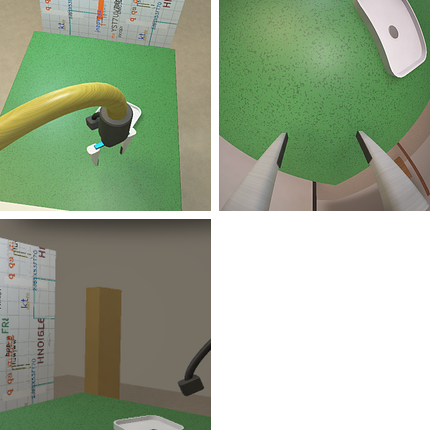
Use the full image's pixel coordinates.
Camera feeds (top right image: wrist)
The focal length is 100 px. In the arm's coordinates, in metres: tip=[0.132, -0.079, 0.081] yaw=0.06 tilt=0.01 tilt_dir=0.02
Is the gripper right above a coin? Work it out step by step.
Coin: at (393, 32)
Spot straight below the gripper: (320, 117)
Offset right in the image ≈ 0.099 m
Offset up in the image ≈ 0.125 m
Image right, in the arm's axes = (cos(yaw), sin(yaw)) = (cos(0.06), sin(0.06)) = (0.998, 0.060)
Image up, in the arm's axes = (-sin(yaw), cos(yaw)) = (-0.060, 0.998)
Move = offset right × image right + offset up × image up = 0.099 × (0.998, 0.060) + 0.125 × (-0.060, 0.998) = (0.091, 0.131) m
Target = tip + move = (0.132, -0.079) + (0.091, 0.131) = (0.223, 0.052) m
Length of the move = √(0.091² + 0.131²) = 0.160 m
Lined up (within 0.02 m)? 0.160 ≥ 0.02, so no
